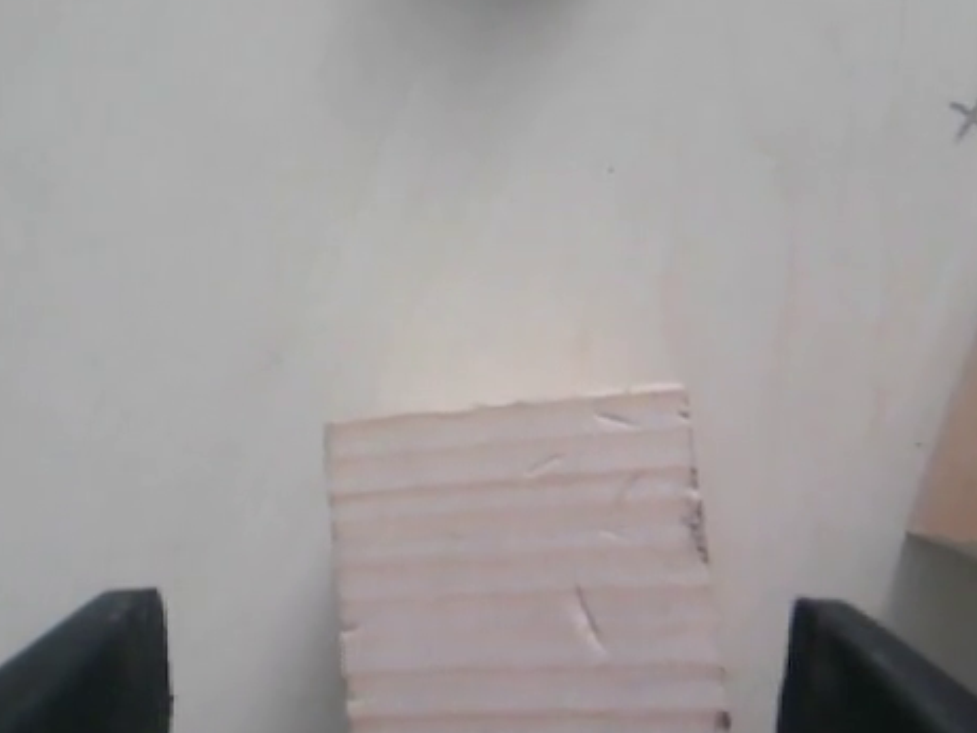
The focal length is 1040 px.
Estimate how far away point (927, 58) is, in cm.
18.7
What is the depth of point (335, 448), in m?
0.142
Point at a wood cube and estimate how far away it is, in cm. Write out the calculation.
Position in the image: (518, 545)
Endpoints: (342, 613), (709, 574)
Span in the image = √((709 − 342)² + (613 − 574)²) = 369 px
Actual span ≈ 4.8 cm
Distance from the camera = focal length × actual span / span in the image = 1040 × 4.8 / 369 = 13.5 cm
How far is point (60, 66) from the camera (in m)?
0.207
